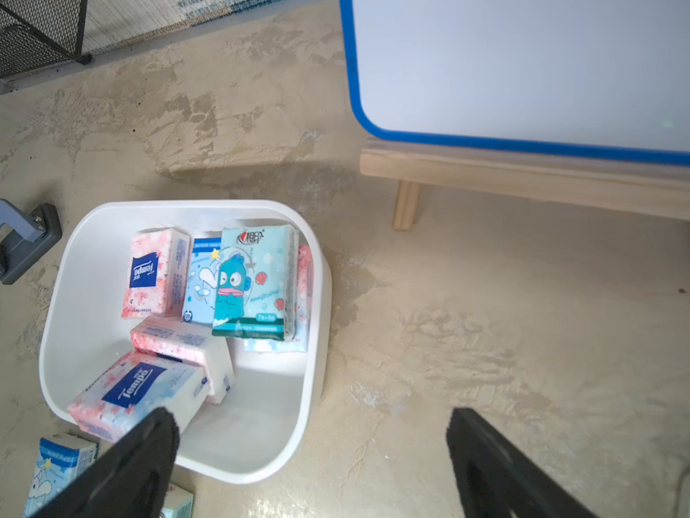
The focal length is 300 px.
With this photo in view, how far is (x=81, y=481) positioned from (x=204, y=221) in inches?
8.14

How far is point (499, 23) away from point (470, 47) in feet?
0.036

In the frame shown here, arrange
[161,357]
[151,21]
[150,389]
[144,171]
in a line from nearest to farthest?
[150,389] < [161,357] < [144,171] < [151,21]

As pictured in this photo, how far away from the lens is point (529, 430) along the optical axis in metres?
0.204

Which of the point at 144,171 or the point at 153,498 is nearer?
the point at 153,498

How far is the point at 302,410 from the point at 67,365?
223 mm

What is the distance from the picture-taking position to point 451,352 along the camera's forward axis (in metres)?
0.221

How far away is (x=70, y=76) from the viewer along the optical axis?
402mm

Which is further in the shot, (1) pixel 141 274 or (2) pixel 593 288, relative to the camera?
(1) pixel 141 274

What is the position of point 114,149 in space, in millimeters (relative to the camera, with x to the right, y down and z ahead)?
(-292, -129, 348)

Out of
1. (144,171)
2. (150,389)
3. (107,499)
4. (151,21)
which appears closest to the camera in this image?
(107,499)

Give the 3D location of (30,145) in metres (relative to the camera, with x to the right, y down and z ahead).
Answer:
(-0.471, -0.159, 0.396)

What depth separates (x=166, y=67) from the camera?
1.153ft

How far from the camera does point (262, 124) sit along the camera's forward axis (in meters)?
0.297

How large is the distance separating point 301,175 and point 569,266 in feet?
0.692

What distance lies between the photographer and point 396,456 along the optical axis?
21.7cm

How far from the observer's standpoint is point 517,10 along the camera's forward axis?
0.113m

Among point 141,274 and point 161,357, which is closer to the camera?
point 161,357

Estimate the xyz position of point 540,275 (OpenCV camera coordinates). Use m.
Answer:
(0.129, 0.010, 0.218)

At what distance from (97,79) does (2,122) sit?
0.218m

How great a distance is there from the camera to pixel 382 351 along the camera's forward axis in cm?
23.2

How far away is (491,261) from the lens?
226 millimetres

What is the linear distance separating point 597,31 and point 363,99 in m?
0.089
